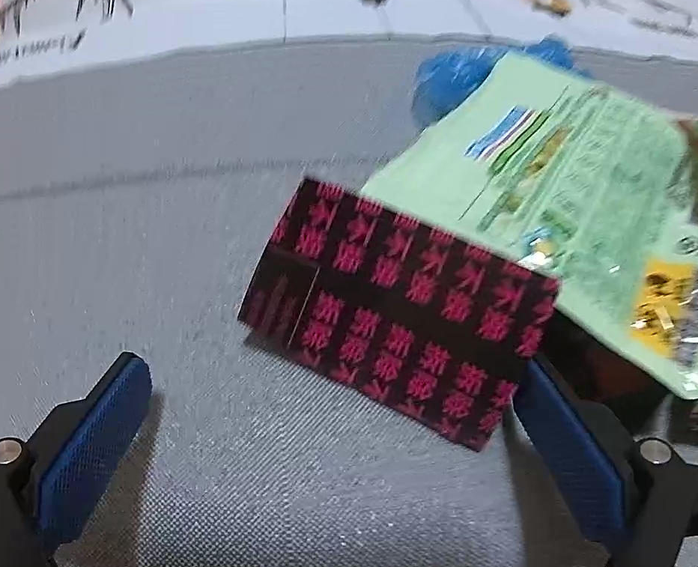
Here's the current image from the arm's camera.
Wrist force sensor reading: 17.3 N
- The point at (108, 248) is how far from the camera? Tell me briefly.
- That's 6.1in.
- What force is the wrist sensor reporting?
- 17.3 N
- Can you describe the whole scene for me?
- Two black gripper fingers with blue pads reach in from the bottom of the view, with a dark box printed with pink-red characters between and just ahead of them. Behind it on the grey fabric are a pale green packet and something blue and crinkly. A white surface with drawings or markings runs along the top edge.
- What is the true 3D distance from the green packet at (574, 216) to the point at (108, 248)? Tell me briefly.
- About 6.1in.
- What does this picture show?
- A dark box covered in pink-red characters sits between two blue-padded gripper fingers on a grey fabric surface, next to a light green packet.
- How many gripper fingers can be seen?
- There are two gripper fingers.
